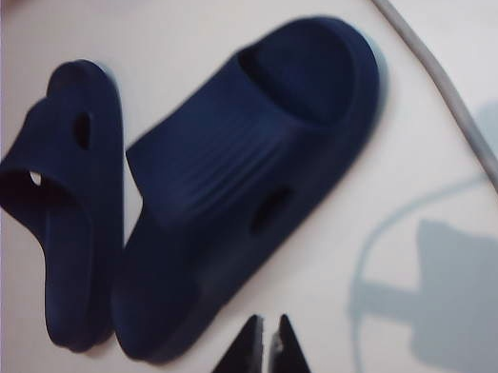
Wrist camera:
Query: How deep is the slipper @ (x=62, y=165) relative to the fingertips, in the gripper's pointing direction?
A: 0.244 m B: 0.429 m C: 0.078 m D: 0.138 m
Result: A
Query: The slipper @ (x=62, y=165), left or right of the fingertips, and how much?
A: 0.206 m right B: 0.206 m left
Result: B
